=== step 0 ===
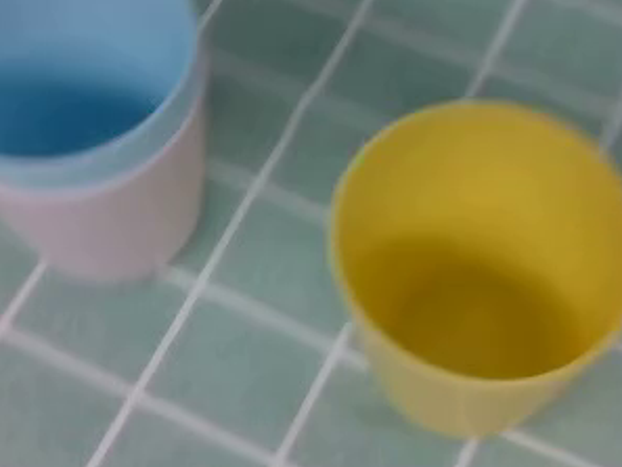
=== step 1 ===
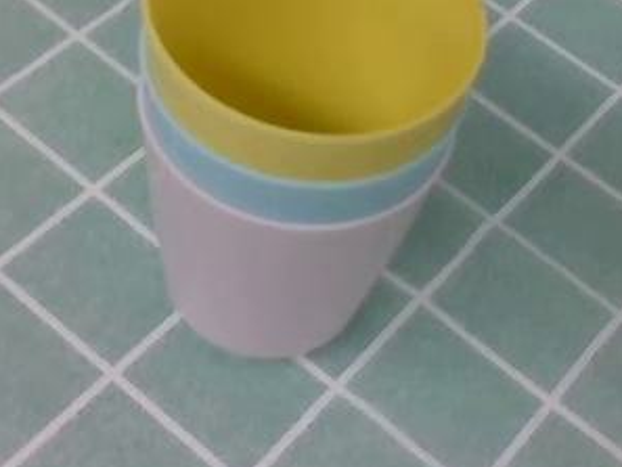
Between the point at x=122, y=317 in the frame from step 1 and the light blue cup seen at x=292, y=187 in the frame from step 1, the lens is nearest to the light blue cup seen at x=292, y=187 in the frame from step 1.
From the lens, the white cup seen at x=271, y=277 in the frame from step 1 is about 30.9 centimeters away.
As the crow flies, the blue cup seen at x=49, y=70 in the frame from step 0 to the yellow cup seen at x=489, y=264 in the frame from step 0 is 14.1 centimeters.
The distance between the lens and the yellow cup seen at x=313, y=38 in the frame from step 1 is 31.6 centimeters.
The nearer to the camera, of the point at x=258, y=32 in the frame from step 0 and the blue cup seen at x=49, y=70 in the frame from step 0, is the blue cup seen at x=49, y=70 in the frame from step 0.
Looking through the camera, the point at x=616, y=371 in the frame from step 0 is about 38.7 centimeters away.
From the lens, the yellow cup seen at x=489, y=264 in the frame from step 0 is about 38.0 centimeters away.
